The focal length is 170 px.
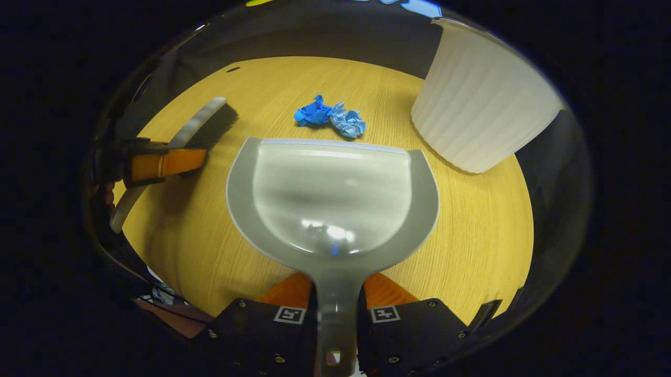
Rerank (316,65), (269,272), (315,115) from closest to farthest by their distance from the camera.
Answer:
(269,272)
(315,115)
(316,65)

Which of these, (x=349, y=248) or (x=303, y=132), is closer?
(x=349, y=248)

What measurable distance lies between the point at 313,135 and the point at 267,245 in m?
0.177

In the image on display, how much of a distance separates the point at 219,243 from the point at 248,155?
12.0 centimetres

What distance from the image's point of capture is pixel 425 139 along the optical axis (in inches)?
9.17

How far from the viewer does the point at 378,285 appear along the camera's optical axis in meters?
0.101

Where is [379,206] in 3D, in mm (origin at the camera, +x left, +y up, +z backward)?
(-44, -16, -169)

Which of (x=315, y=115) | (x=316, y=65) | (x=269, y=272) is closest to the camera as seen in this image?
(x=269, y=272)

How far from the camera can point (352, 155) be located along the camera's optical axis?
183mm

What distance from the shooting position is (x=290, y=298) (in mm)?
86

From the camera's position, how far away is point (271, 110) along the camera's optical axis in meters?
0.247

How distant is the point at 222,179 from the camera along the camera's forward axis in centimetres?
18.6

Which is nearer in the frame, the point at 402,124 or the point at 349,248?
the point at 349,248

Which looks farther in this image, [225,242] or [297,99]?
[297,99]

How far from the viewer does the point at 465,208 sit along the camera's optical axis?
7.73 inches

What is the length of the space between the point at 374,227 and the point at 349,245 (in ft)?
0.105

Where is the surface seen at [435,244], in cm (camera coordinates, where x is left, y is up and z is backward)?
(-12.1, -7.2, -17.1)

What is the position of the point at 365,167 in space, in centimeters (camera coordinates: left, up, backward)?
(-3.2, 3.2, -18.1)

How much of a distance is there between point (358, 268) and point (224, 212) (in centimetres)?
16.5

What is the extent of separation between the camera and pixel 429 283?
0.149m

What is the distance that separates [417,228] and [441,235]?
0.070 m

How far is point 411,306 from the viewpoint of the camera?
66 millimetres

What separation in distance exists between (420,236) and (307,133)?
207 mm
